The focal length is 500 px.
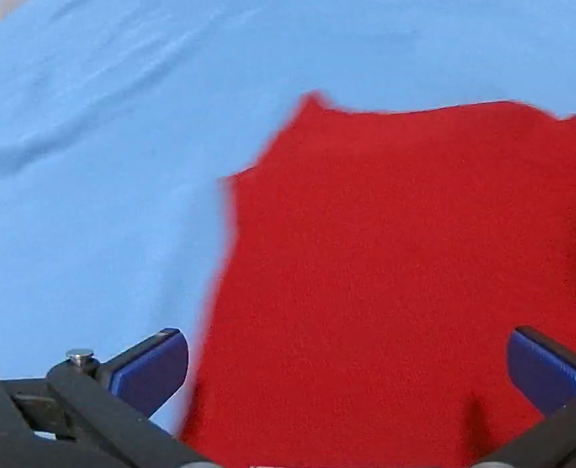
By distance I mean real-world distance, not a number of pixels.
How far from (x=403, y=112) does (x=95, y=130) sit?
214 mm

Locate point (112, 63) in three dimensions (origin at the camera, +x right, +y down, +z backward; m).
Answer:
(-0.154, -0.143, -0.391)

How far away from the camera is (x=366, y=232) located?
0.814 feet

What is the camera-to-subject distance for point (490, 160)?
28.2 centimetres

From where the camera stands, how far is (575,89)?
0.36 metres

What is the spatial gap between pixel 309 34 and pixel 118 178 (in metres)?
0.23

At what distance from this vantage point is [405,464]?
16.8 centimetres

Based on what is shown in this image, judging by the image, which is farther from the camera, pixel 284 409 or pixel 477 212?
pixel 477 212

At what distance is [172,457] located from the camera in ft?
0.22

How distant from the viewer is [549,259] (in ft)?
0.75

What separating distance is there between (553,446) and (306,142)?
0.850 ft

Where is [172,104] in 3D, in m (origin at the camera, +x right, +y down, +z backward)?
(-0.085, -0.093, -0.347)

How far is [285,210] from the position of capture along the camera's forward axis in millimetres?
261

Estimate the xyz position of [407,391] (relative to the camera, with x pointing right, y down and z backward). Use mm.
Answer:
(47, 64, -188)

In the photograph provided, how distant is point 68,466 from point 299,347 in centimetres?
15.0

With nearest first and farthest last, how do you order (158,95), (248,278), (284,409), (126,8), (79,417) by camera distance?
1. (79,417)
2. (284,409)
3. (248,278)
4. (158,95)
5. (126,8)

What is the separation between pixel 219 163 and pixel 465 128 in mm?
160

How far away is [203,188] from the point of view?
0.28 metres

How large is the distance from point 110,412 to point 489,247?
206mm

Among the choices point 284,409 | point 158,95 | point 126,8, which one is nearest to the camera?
point 284,409

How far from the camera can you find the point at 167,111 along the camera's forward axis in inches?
13.37

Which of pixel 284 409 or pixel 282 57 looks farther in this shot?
pixel 282 57
